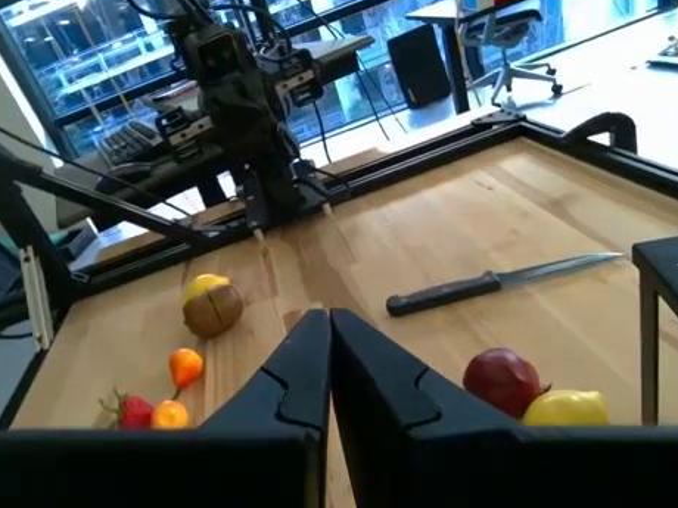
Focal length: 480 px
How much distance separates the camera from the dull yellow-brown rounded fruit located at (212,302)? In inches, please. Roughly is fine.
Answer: About 20 in from the camera.
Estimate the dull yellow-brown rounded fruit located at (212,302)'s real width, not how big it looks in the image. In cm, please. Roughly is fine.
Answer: Roughly 7 cm.
